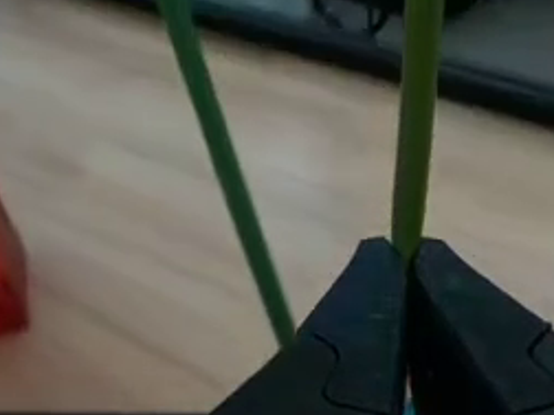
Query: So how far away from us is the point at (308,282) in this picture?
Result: 30.1 cm
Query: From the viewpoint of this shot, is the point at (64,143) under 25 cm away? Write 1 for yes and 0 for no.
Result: 0
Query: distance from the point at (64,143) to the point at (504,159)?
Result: 23.4 cm
